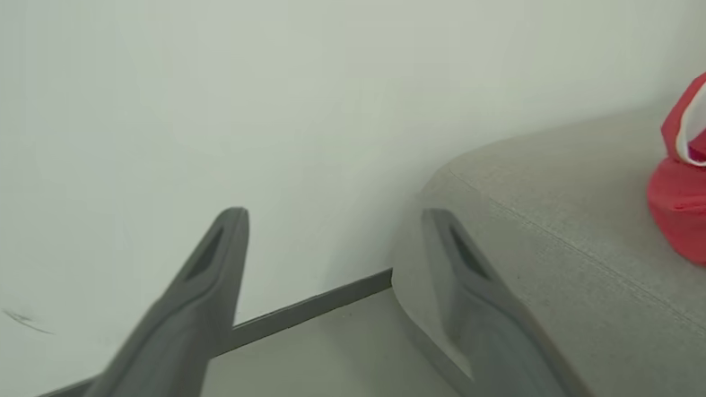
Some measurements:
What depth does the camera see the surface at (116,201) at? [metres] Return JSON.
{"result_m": 0.469}
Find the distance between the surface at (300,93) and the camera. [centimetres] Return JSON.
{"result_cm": 52.1}
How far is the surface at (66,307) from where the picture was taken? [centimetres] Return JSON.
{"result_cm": 50.2}
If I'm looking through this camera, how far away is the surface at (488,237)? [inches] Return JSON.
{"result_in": 19.3}
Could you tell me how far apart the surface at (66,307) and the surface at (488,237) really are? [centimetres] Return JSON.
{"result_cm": 48.3}
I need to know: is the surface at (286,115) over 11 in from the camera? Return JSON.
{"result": true}
